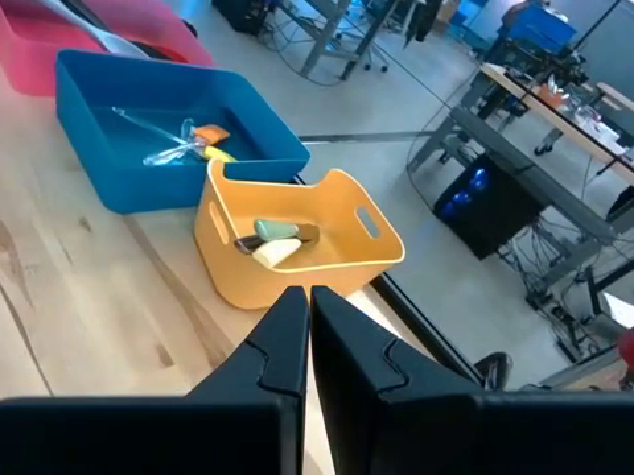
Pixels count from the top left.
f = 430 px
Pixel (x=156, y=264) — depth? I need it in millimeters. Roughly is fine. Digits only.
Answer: 381
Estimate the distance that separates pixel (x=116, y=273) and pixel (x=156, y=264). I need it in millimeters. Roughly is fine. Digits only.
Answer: 38
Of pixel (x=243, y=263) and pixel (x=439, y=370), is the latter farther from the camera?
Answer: No.
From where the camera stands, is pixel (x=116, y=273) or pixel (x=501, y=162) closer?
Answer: pixel (x=116, y=273)
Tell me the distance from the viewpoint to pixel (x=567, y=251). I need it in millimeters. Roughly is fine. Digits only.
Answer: 2793
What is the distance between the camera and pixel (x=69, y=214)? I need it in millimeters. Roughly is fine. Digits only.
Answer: 366
